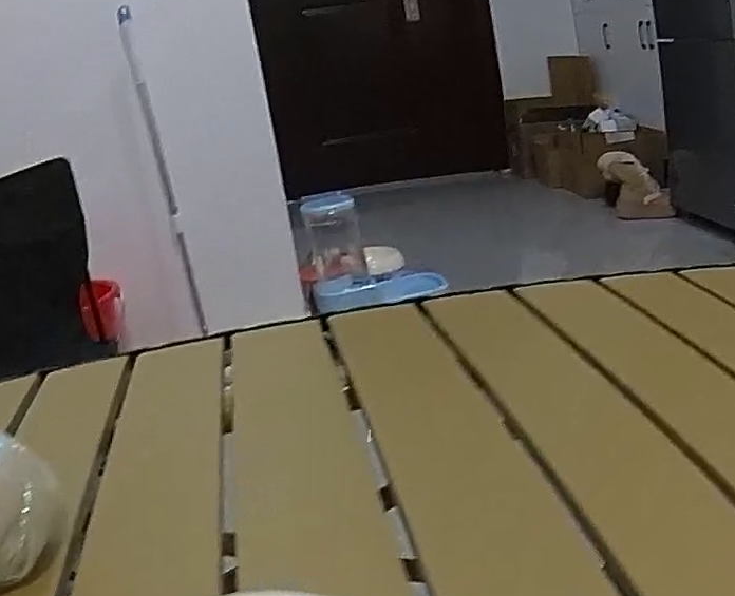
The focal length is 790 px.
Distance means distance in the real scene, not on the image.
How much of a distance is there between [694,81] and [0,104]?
2170 millimetres

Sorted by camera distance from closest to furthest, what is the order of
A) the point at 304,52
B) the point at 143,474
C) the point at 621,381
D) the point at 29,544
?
the point at 29,544 < the point at 143,474 < the point at 621,381 < the point at 304,52

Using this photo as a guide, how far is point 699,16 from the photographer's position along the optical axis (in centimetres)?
238.6

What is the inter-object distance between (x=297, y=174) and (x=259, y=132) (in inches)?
91.20

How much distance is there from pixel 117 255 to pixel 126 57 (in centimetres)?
43.1

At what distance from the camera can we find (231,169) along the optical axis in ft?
5.331

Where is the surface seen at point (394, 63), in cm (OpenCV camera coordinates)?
(15.5, -119.6, 385.7)

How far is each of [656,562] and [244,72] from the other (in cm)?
150.2

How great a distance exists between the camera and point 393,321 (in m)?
0.466

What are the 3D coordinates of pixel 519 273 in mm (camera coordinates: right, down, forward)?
(461, -86, 2386)

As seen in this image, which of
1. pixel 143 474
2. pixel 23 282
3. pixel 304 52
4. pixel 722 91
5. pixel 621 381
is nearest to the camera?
pixel 143 474

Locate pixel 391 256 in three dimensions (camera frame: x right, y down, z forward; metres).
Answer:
(0.058, -0.102, 1.926)

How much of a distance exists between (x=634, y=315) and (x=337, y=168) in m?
3.578

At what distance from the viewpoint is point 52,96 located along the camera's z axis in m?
1.519

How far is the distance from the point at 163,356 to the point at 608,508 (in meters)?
0.298

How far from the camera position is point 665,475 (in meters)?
0.272

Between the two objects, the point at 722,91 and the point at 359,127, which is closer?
the point at 722,91

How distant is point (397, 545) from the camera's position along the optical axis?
0.818 feet

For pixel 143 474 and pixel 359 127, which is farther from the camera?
pixel 359 127

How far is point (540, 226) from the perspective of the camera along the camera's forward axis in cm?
292.9

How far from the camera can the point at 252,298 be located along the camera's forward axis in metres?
1.704

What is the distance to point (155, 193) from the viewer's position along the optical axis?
5.279ft

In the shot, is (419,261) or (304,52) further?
(304,52)
